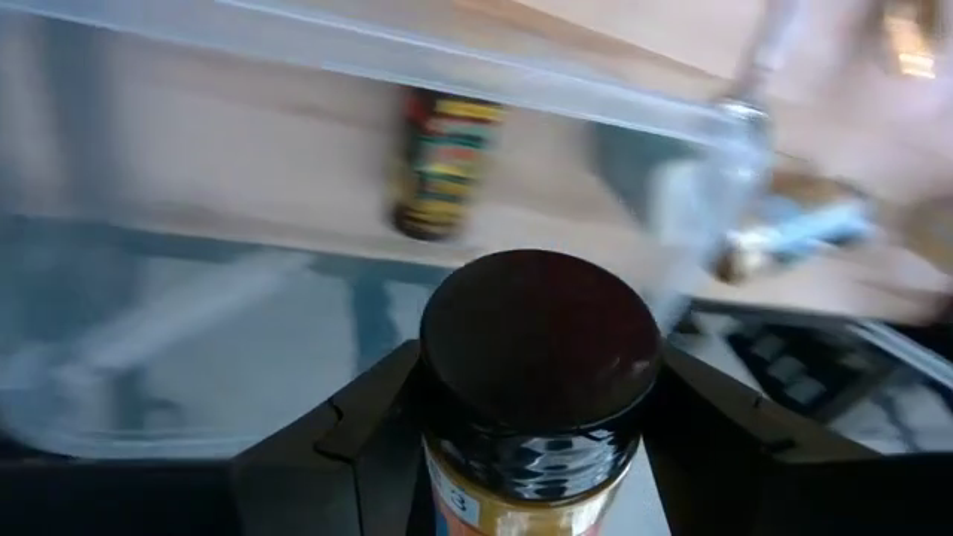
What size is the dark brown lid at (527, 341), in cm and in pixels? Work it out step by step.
Real size ≈ 4.1 cm
Edges: (422, 341), (658, 341)
Size in pixels = 658 − 422 = 236 px
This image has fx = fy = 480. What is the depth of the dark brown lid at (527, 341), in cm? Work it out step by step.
Depth = focal length × real size ÷ size in pixels = 480 × 4.1 ÷ 236 = 8.3 cm
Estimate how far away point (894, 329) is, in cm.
58.0
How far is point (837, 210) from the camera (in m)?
0.35
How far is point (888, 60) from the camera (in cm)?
32.5
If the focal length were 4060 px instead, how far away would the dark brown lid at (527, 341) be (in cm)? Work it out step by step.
Depth = focal length × real size ÷ size in pixels = 4060 × 4.1 ÷ 236 = 70.5 cm
